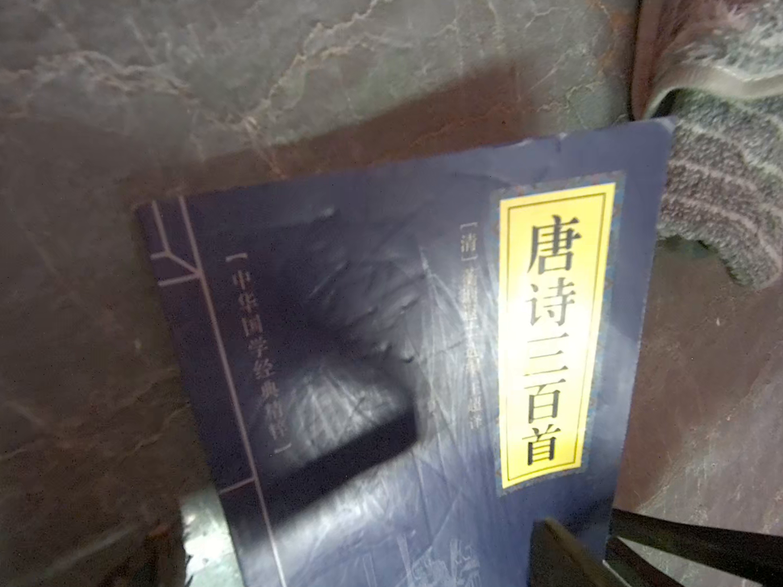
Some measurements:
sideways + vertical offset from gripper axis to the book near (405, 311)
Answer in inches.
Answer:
right by 0.5; up by 1.8
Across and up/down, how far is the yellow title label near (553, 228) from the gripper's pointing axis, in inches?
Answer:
right by 2.1; up by 2.5
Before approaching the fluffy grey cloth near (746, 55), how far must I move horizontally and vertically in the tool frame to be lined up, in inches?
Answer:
right by 5.0; up by 4.1
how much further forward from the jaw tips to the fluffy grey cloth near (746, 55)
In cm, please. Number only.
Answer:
8.7
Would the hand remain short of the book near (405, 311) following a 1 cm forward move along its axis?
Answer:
yep
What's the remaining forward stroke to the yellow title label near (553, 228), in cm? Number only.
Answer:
4.2
